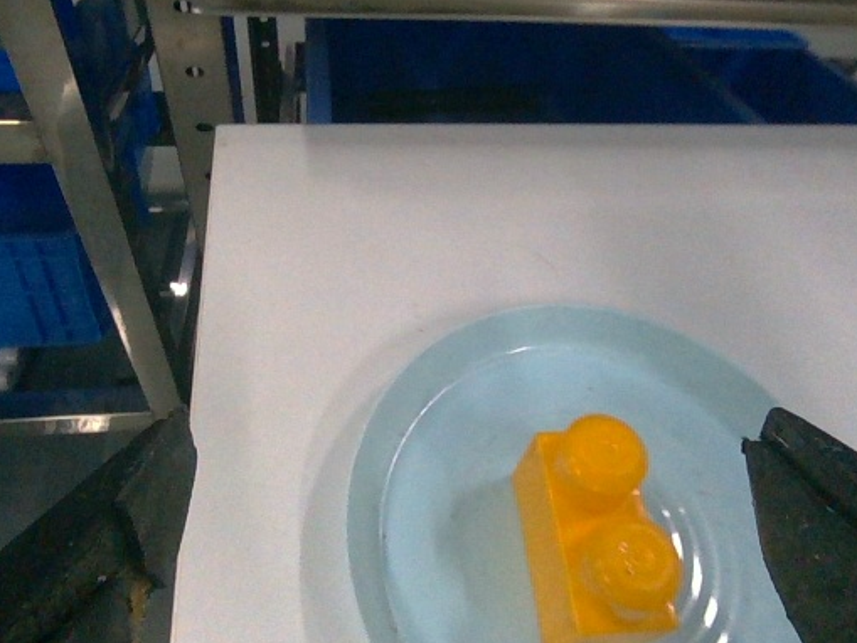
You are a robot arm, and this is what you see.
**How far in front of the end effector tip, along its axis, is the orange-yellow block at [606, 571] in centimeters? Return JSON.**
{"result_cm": 4.6}

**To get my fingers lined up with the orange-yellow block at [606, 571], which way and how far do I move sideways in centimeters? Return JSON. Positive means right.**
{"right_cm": 4.7}

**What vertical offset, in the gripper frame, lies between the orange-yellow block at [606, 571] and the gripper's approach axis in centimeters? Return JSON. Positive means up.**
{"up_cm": -9.2}

